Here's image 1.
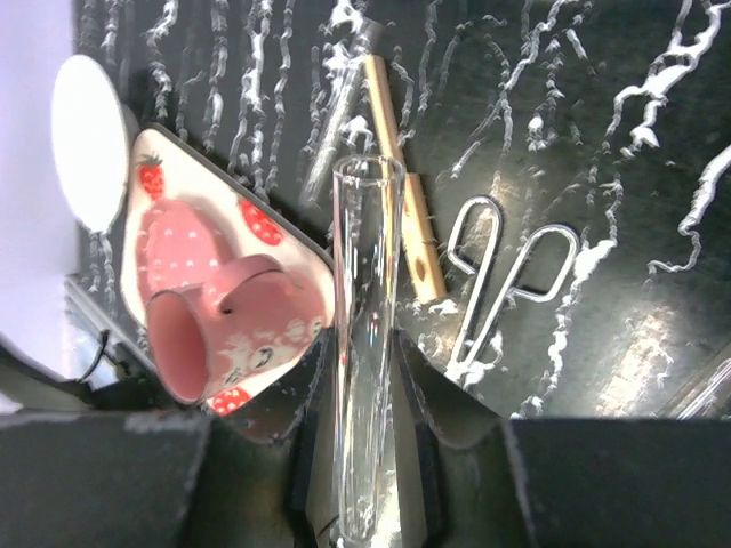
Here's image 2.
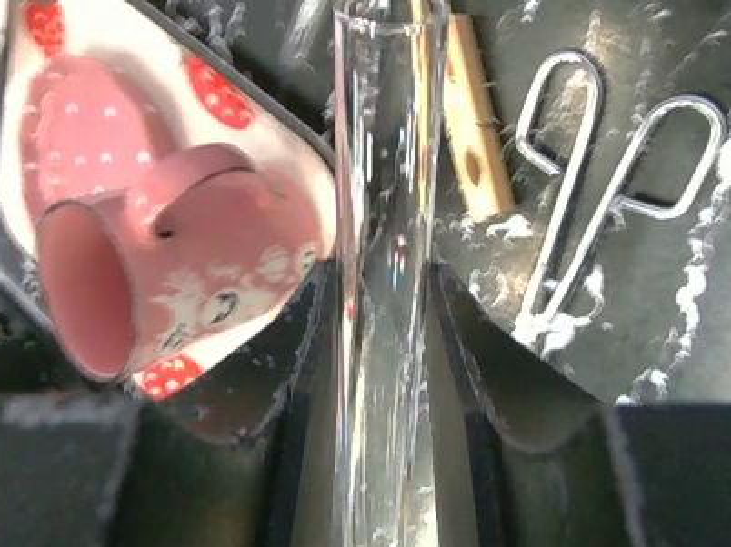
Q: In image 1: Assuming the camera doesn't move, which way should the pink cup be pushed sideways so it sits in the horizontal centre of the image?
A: Right
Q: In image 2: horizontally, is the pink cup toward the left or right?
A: Left
